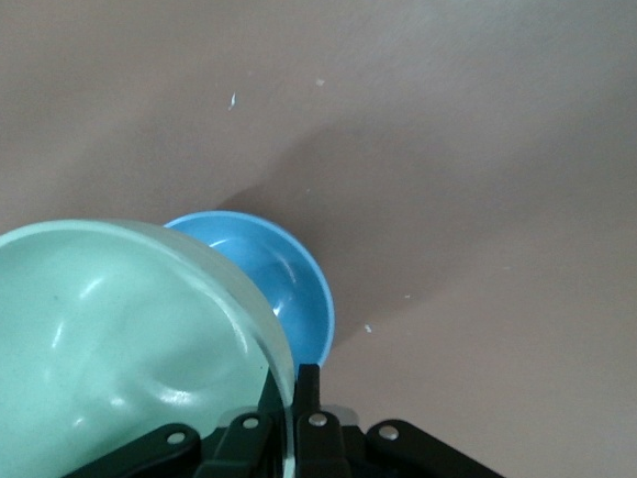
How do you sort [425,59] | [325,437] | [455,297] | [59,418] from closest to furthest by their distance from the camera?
[325,437] < [59,418] < [425,59] < [455,297]

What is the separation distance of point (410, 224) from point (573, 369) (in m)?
0.166

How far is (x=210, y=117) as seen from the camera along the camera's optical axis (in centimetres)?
28.7

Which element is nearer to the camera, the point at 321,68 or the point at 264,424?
the point at 264,424

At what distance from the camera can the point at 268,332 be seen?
0.139 meters

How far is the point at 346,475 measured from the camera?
8.9cm

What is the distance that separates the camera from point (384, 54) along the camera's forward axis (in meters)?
0.269

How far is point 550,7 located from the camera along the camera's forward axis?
255mm

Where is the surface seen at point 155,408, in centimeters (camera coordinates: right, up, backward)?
(-7.7, -8.0, -20.2)

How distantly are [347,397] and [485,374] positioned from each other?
0.350ft

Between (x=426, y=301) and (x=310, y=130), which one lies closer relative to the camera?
(x=310, y=130)

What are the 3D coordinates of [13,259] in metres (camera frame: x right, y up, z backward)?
(-0.109, -0.007, -0.151)

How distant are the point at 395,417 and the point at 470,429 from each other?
5.9cm

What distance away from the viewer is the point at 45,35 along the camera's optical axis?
28.1 centimetres

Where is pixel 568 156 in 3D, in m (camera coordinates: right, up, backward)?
(0.166, 0.055, -0.277)

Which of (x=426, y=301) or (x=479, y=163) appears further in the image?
(x=426, y=301)

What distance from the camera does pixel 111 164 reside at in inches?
11.82

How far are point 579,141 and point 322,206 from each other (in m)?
0.175

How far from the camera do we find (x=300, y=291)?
292mm

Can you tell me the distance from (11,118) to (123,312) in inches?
7.86

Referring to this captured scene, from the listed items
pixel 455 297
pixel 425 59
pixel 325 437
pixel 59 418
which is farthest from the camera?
pixel 455 297

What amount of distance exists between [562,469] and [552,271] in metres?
0.167

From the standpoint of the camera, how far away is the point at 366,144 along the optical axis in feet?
0.934
